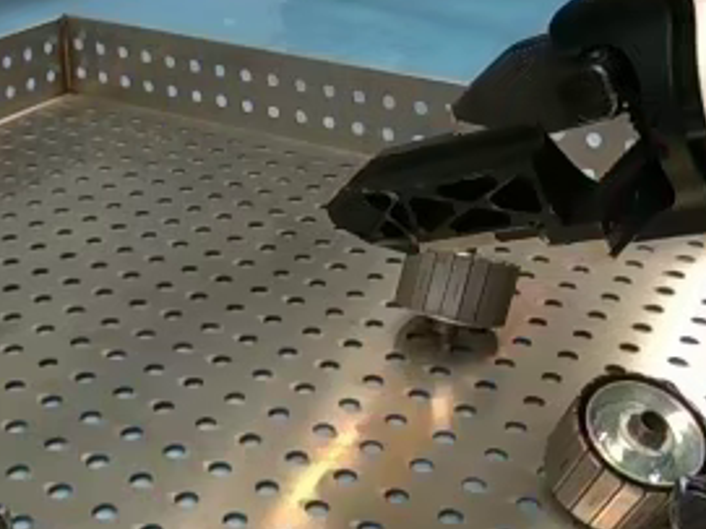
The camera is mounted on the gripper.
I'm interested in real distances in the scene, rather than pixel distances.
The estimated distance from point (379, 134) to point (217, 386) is 199 mm.
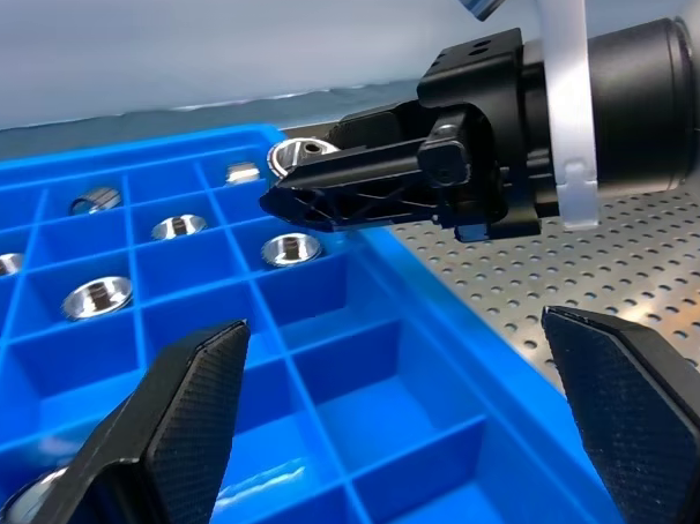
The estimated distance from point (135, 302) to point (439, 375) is 135 mm.
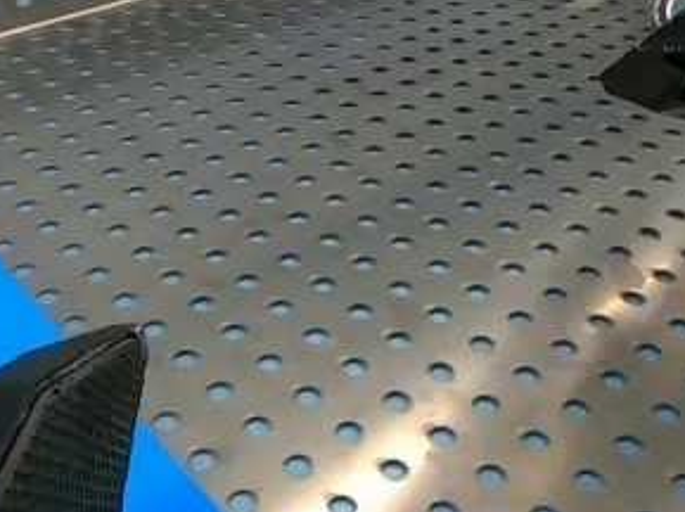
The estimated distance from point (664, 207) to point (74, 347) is 240 mm.
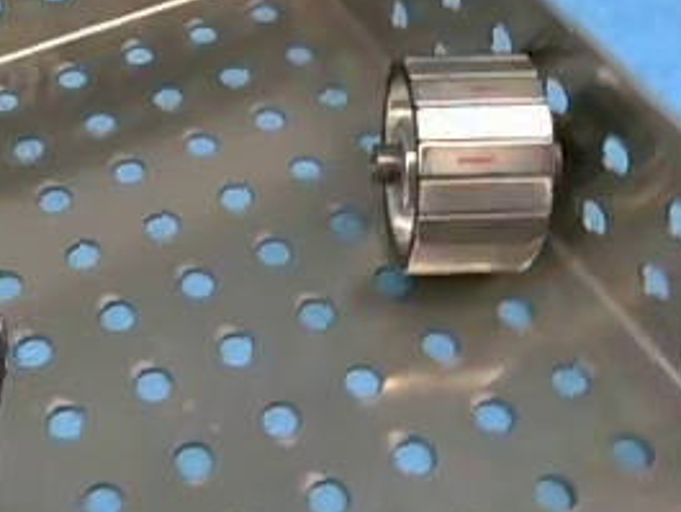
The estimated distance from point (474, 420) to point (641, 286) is 40 mm.
